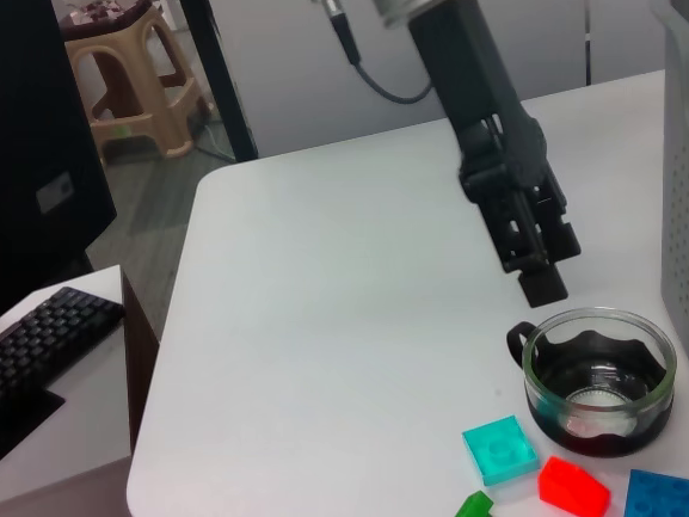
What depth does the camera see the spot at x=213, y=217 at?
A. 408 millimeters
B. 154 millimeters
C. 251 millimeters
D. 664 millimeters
D
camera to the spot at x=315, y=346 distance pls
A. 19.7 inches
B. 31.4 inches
A
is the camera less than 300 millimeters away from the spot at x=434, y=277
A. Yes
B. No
B
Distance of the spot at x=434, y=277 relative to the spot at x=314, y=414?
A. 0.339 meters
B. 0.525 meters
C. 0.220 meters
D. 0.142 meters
D
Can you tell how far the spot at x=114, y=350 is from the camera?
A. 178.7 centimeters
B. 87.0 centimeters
B
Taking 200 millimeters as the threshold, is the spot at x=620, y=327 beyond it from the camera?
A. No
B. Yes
B
